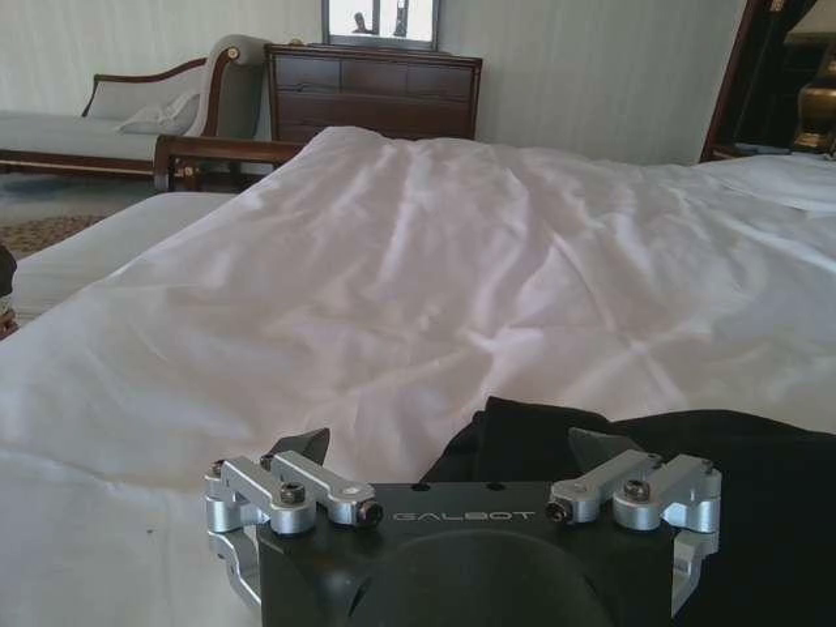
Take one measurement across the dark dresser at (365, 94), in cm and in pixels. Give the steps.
Physical size ≈ 112.3 cm
Edges: (271, 93), (477, 97)
Apparent size = √((477 - 271)² + (97 - 93)²) = 206 px
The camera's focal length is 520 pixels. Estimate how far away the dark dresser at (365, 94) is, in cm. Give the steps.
Depth = focal length × physical size / apparent size = 520 × 112.3 / 206 = 283.5 cm
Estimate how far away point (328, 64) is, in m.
2.73
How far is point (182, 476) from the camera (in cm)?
26.3
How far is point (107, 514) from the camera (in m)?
0.24
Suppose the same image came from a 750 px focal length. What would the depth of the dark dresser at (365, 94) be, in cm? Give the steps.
Depth = focal length × physical size / apparent size = 750 × 112.3 / 206 = 408.9 cm
